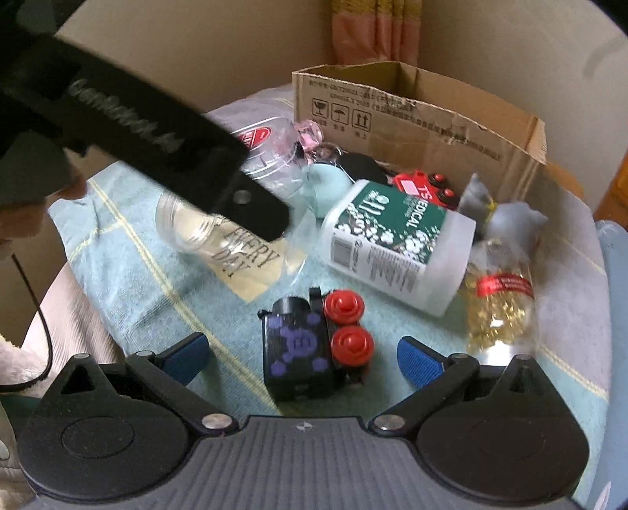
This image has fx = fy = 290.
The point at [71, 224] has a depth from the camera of 21.6 cm.
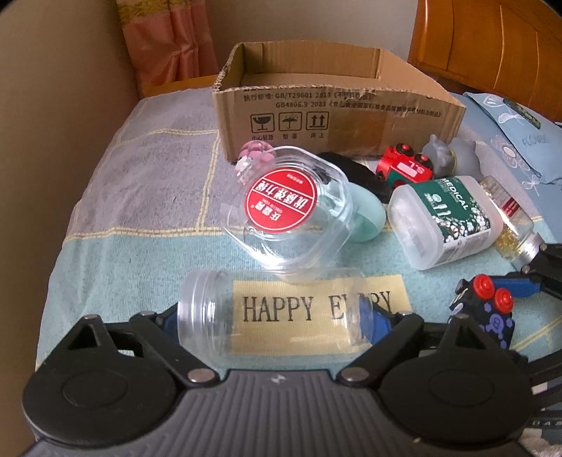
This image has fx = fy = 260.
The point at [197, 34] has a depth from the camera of 55.6 cm.
